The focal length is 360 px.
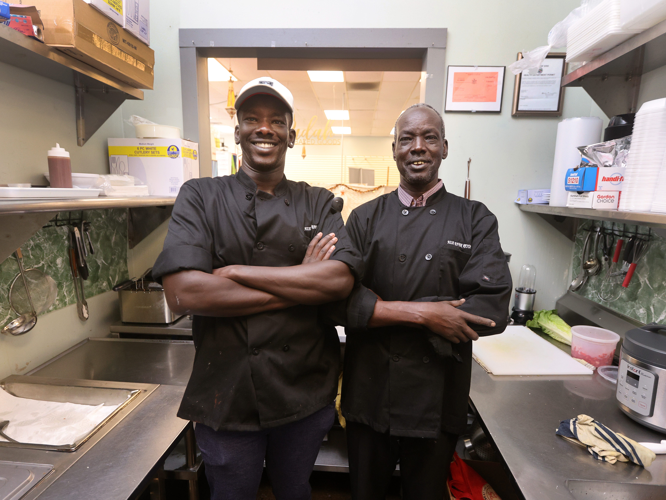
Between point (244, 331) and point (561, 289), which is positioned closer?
point (244, 331)

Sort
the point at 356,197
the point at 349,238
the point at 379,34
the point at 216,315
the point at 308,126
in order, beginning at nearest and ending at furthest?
the point at 216,315
the point at 349,238
the point at 379,34
the point at 356,197
the point at 308,126

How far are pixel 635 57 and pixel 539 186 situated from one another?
2.38 feet

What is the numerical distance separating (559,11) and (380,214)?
1.64 meters

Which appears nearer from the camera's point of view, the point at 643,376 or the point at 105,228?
the point at 643,376

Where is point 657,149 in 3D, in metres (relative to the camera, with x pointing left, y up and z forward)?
(-1.02, 0.31, 1.10)

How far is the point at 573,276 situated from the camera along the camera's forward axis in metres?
2.00

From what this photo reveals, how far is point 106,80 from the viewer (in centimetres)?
144

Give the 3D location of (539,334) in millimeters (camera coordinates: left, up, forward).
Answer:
(-1104, -448, 1889)

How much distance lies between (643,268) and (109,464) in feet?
6.89

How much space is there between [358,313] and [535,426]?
0.70 m

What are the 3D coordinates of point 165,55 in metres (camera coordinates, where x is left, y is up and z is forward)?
(0.94, 1.09, 2.02)

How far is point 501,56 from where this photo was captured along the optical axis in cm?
191

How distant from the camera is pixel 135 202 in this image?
4.56 ft

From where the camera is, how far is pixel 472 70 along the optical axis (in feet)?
6.28

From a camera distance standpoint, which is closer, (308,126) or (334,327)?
(334,327)

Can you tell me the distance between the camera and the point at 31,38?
1.11 metres

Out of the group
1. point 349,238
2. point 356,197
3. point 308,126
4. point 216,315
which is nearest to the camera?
point 216,315

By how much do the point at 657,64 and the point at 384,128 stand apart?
6.64m

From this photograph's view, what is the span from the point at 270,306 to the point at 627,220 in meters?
1.16

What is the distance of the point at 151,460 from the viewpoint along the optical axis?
39.1 inches

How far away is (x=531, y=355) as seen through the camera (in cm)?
161

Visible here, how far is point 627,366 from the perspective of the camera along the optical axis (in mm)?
1160
